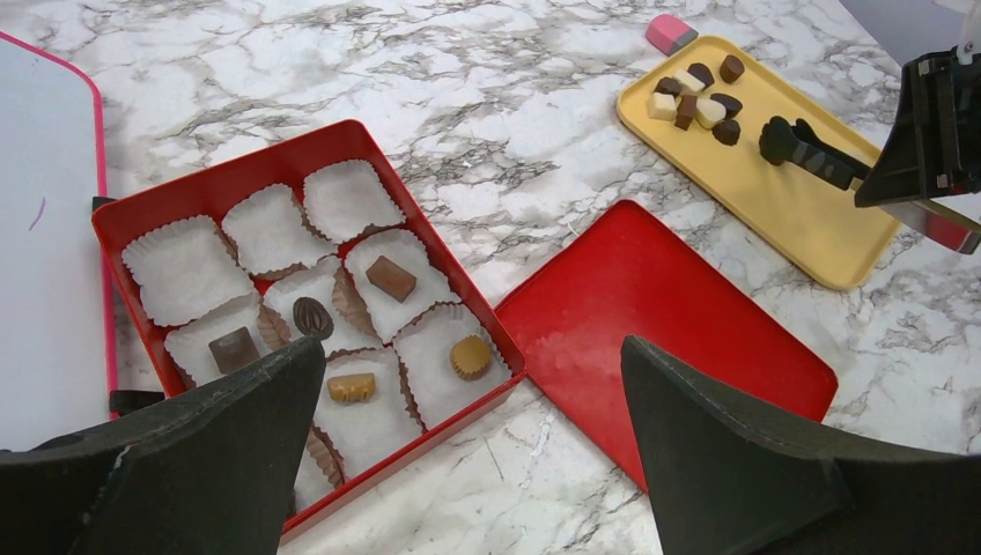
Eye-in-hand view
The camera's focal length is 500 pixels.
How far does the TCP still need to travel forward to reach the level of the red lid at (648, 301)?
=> 7.4 inches
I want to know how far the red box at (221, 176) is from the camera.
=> 14.6 inches
